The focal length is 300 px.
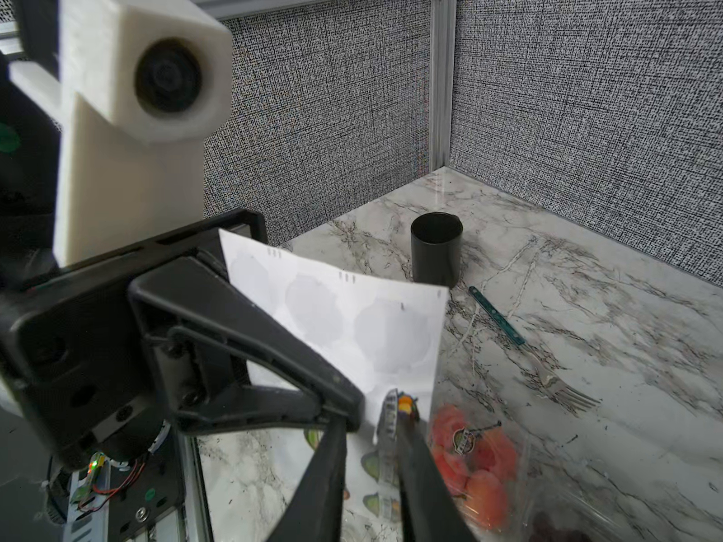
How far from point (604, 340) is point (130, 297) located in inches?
20.31

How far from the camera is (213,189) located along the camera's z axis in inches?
25.11

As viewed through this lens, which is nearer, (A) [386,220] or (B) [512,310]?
(B) [512,310]

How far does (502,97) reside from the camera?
0.649m

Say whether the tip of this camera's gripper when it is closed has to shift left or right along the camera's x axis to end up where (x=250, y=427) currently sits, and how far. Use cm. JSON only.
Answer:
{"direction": "left", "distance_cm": 4.4}

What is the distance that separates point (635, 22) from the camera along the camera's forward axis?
16.62 inches

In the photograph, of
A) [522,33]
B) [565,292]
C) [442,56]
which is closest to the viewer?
[565,292]

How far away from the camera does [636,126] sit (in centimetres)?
47.1

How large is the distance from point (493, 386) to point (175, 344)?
383mm

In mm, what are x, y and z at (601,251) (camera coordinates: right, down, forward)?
(429, -33, 522)

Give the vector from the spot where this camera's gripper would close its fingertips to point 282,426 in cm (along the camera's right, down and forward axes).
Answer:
(-3.2, 0.2, 1.1)

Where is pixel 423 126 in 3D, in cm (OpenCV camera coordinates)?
(17.2, -37.4, 82.2)

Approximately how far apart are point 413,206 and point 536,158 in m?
0.280

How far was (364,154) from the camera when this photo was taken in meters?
0.774

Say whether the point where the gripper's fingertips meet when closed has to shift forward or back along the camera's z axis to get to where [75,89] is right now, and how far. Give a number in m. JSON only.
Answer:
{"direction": "back", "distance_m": 0.024}

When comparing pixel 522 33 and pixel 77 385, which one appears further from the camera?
pixel 522 33

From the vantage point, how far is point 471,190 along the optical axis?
0.739m

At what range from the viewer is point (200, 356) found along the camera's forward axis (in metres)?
0.109

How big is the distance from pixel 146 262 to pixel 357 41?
0.696m

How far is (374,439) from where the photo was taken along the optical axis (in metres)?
0.097

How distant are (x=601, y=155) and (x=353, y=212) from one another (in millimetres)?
509

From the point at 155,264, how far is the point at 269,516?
1.083 ft

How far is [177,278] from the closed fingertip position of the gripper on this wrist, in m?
0.080

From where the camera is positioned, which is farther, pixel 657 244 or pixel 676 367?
pixel 657 244

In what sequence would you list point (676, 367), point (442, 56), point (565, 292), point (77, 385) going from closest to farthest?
point (77, 385) < point (676, 367) < point (565, 292) < point (442, 56)

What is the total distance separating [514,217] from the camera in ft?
2.085

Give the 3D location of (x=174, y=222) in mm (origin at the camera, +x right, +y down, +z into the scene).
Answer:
(-73, -18, 121)
